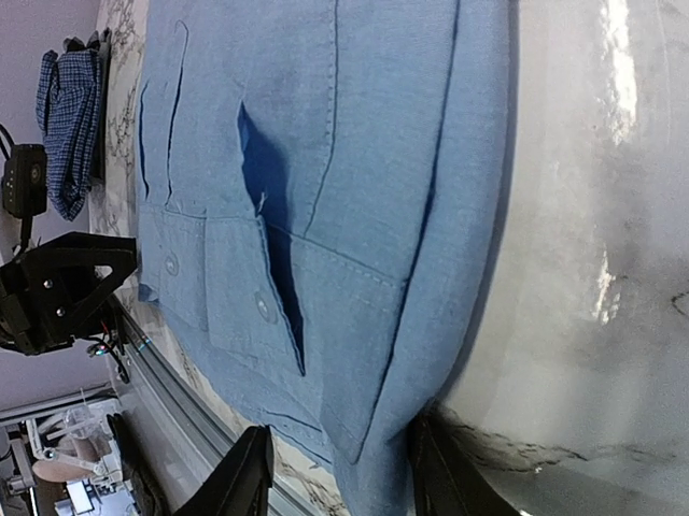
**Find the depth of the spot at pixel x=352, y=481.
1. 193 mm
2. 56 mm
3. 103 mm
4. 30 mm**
3. 103 mm

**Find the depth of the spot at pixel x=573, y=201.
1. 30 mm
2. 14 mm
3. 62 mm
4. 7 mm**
3. 62 mm

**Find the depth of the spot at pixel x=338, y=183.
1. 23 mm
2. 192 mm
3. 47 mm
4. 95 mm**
4. 95 mm

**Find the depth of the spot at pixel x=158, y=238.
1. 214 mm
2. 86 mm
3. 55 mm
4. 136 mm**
1. 214 mm

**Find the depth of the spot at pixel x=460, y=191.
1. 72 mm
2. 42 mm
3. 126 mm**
1. 72 mm

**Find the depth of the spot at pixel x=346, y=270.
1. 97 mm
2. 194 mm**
1. 97 mm

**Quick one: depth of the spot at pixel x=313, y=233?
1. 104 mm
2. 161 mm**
1. 104 mm

